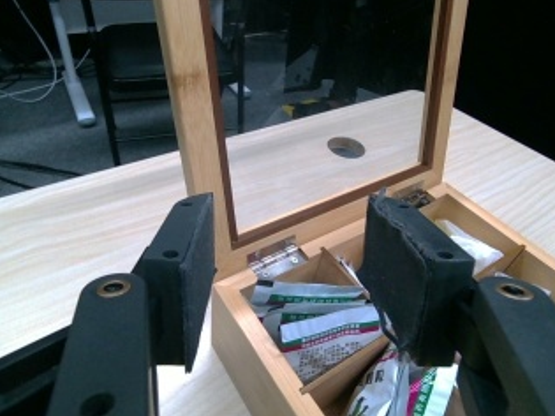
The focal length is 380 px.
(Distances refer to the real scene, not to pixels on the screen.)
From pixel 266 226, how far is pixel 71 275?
0.179 m

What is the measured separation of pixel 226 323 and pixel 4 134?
1654mm

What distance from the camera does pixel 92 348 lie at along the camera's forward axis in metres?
0.054

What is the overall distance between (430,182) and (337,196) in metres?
0.102

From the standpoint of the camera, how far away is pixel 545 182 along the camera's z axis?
0.498m

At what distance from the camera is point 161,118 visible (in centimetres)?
167.7

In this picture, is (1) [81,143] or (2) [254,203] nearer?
(2) [254,203]

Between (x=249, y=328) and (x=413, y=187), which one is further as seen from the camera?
(x=413, y=187)

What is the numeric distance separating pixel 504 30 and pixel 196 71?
1086mm

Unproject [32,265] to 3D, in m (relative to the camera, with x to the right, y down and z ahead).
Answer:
(-0.206, 0.048, 0.310)

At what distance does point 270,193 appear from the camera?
0.248 metres

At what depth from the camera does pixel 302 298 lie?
0.225m

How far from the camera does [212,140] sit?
0.661ft

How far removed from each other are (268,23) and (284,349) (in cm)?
17.5

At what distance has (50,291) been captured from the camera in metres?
0.294

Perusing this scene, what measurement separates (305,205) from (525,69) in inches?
38.32

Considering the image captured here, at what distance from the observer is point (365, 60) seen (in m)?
0.256

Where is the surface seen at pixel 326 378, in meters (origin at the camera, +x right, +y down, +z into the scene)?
(0.025, 0.088, 0.200)

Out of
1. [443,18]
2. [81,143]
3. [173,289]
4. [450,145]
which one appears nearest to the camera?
[173,289]

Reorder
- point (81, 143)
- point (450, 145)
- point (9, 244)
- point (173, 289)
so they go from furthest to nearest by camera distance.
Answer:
point (81, 143)
point (450, 145)
point (9, 244)
point (173, 289)

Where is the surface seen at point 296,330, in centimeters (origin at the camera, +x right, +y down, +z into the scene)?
(1.0, 6.5, 20.5)

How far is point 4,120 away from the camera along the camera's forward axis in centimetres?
152.8

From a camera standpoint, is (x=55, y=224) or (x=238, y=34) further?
(x=55, y=224)
